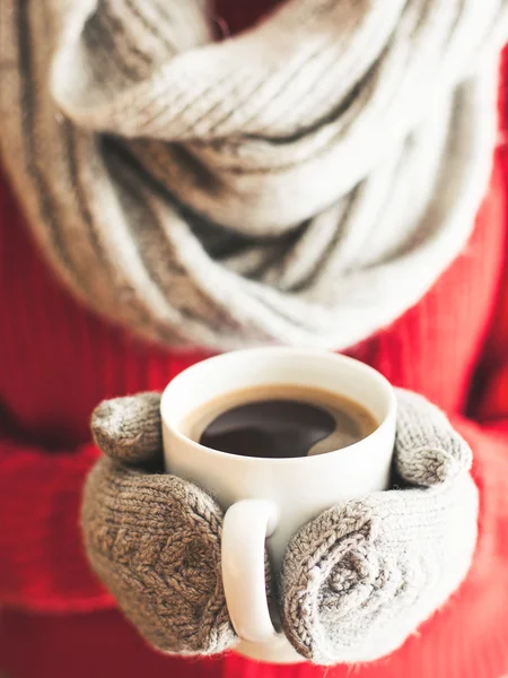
The estimated width of the white mug near <274, 481> is 7.6 cm.
The picture puts the coffee crema near <279, 423> at a depth of 39.0 cm.
The length of the coffee crema near <279, 423> is about 7.3 cm.
Looking through the camera, the gray mitten near <385, 549> is about 34.9 cm away.
